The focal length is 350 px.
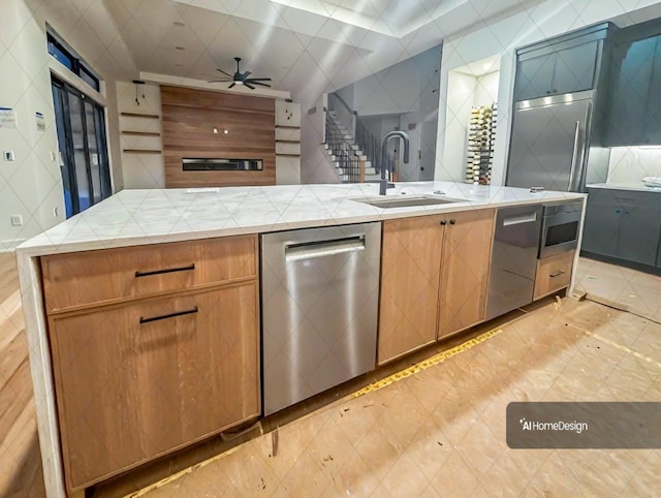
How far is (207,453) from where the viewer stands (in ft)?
4.34

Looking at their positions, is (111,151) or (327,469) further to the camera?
(111,151)

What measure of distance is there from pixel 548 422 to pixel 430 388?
1.61 feet

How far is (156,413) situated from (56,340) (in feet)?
1.25

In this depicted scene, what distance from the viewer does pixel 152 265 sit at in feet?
3.47

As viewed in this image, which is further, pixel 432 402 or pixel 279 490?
pixel 432 402

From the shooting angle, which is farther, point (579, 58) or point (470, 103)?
point (470, 103)

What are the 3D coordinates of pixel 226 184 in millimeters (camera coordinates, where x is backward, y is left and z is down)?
(-8055, 2358, -1466)

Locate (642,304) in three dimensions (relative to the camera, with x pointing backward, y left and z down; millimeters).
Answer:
(-2723, -2399, 424)

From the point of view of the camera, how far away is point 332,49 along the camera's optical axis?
17.7ft

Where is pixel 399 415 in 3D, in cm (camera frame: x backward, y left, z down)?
(-153, -30, 72)

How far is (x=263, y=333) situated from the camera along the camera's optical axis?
1301 mm

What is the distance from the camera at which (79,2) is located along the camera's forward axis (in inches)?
150

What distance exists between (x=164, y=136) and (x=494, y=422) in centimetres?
778

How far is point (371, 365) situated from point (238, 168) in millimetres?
7229

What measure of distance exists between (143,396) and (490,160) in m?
5.32

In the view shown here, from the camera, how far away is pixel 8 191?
3791mm

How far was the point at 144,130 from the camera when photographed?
7.51 meters

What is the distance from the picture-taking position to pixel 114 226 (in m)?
1.11

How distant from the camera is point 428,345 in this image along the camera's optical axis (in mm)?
1968

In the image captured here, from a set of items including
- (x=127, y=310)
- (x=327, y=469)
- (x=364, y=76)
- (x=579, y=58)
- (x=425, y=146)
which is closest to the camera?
(x=127, y=310)

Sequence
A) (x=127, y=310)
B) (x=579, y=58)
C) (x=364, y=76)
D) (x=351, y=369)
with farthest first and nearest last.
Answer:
1. (x=364, y=76)
2. (x=579, y=58)
3. (x=351, y=369)
4. (x=127, y=310)

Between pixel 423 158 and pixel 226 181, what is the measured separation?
4948 mm
